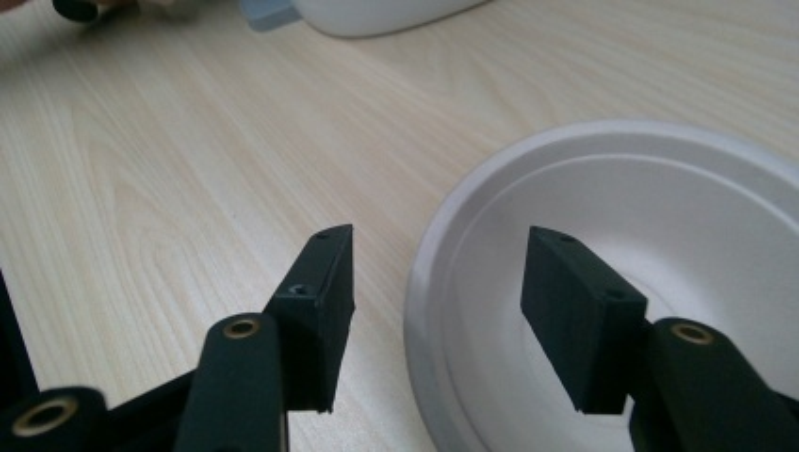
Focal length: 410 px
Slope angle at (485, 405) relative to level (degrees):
63
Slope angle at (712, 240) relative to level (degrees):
66
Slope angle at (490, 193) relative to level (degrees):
57
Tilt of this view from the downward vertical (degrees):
27
